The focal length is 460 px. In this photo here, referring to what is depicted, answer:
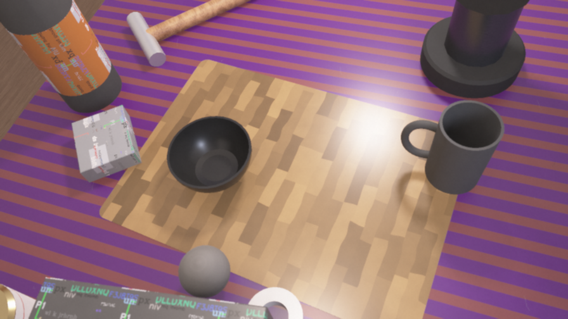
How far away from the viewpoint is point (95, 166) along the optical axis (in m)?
0.597

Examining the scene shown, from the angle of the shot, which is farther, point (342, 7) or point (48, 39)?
point (342, 7)

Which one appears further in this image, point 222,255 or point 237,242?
point 237,242

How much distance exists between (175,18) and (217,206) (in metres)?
0.337

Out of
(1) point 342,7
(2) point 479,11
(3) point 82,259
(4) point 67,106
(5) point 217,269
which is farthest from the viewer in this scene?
(1) point 342,7

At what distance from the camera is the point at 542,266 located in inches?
19.76

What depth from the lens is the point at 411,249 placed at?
52.6 centimetres

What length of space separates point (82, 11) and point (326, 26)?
1.892 metres

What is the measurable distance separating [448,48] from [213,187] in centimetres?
36.4

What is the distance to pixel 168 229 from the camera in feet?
1.869

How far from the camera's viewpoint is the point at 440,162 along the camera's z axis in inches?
20.42

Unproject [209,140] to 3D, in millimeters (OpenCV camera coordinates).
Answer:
(-100, -25, 616)

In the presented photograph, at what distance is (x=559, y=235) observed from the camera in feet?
1.697

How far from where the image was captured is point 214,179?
1.954 ft

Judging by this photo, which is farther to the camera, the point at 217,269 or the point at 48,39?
the point at 48,39

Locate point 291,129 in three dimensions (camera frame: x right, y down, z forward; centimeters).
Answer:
(1.0, -4.1, 62.9)

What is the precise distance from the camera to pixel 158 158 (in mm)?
627

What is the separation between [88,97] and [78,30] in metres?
0.104

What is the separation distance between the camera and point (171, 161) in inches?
22.60

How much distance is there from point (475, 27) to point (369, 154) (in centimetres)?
20.1

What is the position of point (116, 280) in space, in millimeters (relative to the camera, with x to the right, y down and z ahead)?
(-197, 143, 543)

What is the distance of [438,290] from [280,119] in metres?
0.298

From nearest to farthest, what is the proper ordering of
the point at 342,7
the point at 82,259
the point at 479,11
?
the point at 479,11 → the point at 82,259 → the point at 342,7
